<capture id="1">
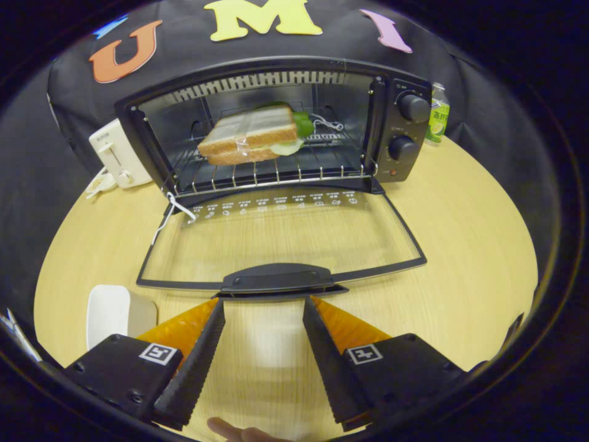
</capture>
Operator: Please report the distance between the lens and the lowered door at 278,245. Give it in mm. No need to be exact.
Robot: Approx. 197 mm
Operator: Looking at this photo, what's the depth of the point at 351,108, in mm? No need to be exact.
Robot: Approx. 211 mm
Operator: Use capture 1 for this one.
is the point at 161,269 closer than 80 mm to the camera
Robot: No
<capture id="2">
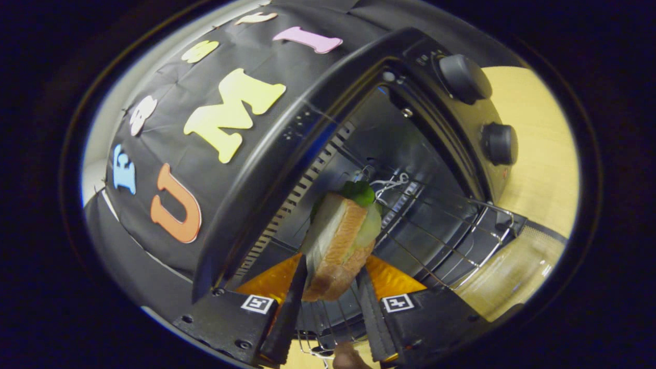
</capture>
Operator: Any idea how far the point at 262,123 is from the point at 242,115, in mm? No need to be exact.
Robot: Approx. 93 mm
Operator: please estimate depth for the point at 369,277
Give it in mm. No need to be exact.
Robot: Approx. 93 mm
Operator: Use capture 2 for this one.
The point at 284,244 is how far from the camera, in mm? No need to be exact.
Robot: Approx. 276 mm
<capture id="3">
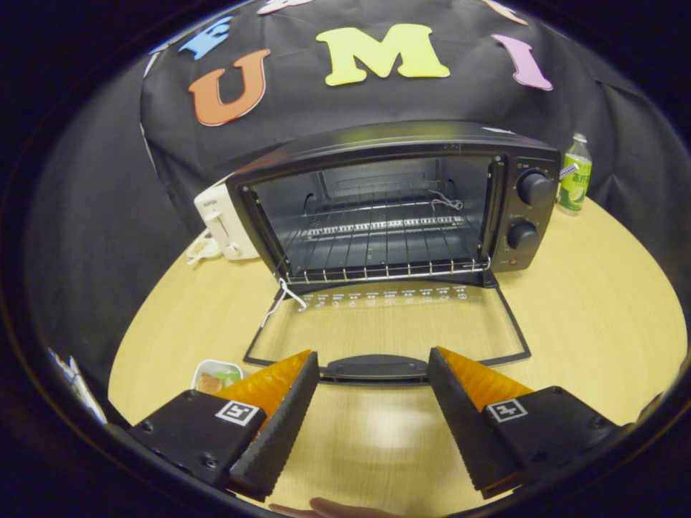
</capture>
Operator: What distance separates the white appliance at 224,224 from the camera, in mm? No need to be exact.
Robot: Approx. 337 mm
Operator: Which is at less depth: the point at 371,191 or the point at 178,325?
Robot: The point at 178,325
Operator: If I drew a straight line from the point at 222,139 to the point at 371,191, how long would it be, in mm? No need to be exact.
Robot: Approx. 563 mm
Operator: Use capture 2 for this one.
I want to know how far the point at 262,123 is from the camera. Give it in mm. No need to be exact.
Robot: Approx. 488 mm
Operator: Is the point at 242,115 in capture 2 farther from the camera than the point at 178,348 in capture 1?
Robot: Yes
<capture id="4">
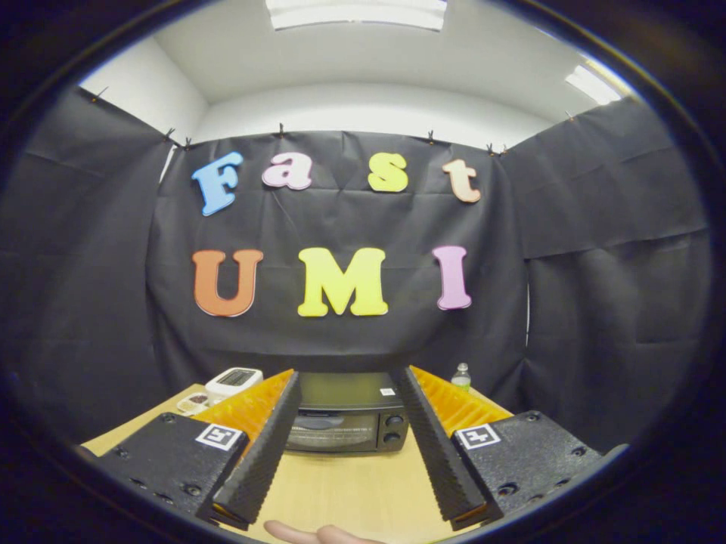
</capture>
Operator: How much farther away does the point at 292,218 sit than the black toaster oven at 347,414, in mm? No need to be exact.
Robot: Approx. 640 mm
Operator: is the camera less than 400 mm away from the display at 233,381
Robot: No
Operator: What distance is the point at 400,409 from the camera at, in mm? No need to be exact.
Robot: Approx. 415 mm
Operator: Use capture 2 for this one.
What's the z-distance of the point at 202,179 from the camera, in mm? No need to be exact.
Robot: Approx. 489 mm
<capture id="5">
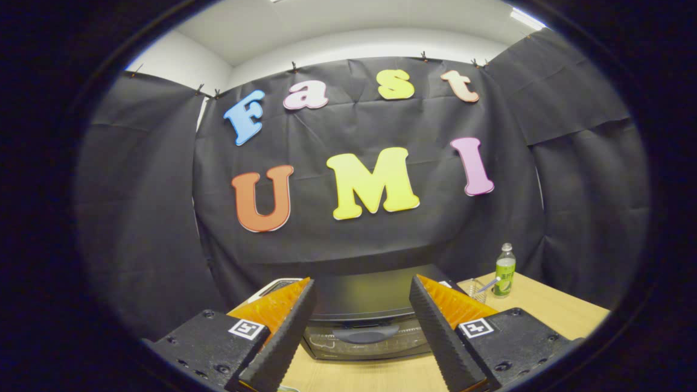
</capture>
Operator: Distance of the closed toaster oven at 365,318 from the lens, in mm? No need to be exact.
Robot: Approx. 256 mm
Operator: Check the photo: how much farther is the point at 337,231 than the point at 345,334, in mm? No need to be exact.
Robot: Approx. 510 mm
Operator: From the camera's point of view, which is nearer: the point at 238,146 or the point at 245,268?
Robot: The point at 245,268
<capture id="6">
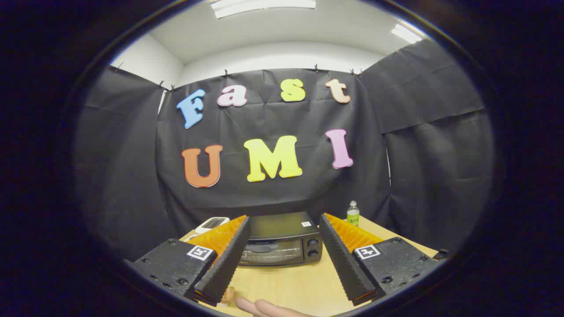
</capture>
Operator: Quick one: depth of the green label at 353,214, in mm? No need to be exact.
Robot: Approx. 560 mm
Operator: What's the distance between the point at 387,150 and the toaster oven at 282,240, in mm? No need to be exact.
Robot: Approx. 1078 mm
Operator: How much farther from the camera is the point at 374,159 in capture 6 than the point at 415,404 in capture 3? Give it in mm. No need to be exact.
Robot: 800 mm
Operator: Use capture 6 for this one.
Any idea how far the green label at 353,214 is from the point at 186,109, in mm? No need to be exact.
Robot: Approx. 1485 mm
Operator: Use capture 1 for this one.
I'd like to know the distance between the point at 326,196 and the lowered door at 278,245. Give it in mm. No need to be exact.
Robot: Approx. 99 mm
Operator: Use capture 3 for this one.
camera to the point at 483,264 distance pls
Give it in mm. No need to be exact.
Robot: Approx. 222 mm
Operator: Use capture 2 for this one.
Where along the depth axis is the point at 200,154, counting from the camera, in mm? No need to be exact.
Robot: Approx. 484 mm
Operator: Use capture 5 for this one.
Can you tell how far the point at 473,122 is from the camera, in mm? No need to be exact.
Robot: Approx. 812 mm
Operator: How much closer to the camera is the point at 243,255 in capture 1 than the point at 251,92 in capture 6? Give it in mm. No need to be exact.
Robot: 861 mm
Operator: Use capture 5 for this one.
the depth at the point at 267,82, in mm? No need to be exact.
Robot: Approx. 1038 mm
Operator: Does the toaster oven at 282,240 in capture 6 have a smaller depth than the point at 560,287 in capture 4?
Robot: Yes
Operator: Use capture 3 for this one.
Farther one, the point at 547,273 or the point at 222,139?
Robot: The point at 222,139
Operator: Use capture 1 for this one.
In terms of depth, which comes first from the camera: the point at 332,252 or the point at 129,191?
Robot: The point at 332,252
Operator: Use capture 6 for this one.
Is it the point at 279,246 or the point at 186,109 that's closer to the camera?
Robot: The point at 279,246
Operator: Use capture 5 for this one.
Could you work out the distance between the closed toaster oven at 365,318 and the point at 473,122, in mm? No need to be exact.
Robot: Approx. 1070 mm
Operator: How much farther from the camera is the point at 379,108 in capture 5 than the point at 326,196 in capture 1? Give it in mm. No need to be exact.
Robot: 656 mm
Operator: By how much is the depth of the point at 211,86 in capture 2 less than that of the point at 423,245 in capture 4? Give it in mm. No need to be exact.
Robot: 623 mm
